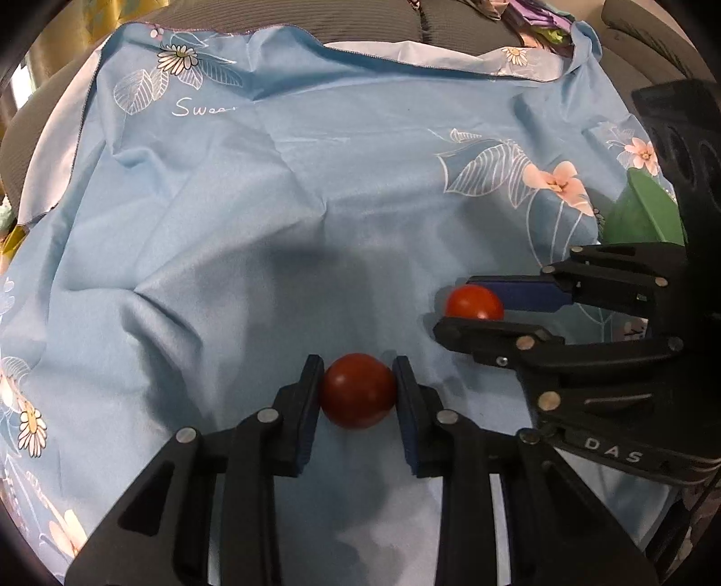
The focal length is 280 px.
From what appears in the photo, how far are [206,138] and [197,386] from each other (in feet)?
0.711

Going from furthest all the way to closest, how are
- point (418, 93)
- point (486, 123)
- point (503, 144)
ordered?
1. point (418, 93)
2. point (486, 123)
3. point (503, 144)

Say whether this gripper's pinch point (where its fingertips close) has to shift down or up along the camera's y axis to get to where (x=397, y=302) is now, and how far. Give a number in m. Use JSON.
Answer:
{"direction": "up", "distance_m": 0.031}

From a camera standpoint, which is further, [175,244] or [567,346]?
[175,244]

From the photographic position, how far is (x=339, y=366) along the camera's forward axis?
0.352 feet

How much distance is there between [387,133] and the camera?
0.740 feet

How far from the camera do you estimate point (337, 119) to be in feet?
0.782

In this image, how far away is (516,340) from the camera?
9.3 centimetres

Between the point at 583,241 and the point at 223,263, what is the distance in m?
0.233

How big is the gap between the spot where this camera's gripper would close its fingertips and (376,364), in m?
0.024

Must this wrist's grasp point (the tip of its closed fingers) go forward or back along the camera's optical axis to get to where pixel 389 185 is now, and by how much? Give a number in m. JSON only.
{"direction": "forward", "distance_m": 0.022}

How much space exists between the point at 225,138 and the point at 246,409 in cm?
19.0

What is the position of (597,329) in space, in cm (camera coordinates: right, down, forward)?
(17.2, 2.5, 14.5)

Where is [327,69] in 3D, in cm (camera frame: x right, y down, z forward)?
(-4.7, -31.3, 28.9)

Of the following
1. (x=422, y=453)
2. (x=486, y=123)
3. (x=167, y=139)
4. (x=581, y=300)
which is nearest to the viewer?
(x=422, y=453)

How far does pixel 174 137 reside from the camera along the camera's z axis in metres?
0.210

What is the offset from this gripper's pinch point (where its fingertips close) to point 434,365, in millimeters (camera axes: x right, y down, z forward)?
(36, 0, 1)

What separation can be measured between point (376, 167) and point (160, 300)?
0.149 m

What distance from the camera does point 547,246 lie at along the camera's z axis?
0.168 metres

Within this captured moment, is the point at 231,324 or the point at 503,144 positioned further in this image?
the point at 503,144

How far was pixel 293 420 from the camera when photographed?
76 millimetres

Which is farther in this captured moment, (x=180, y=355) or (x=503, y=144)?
(x=503, y=144)

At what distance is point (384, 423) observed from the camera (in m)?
0.117

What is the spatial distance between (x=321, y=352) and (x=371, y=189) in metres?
0.093

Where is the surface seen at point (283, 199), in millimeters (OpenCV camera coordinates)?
(-42, -51, 138)

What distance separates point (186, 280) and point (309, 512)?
12.4 cm

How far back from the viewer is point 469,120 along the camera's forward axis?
256mm
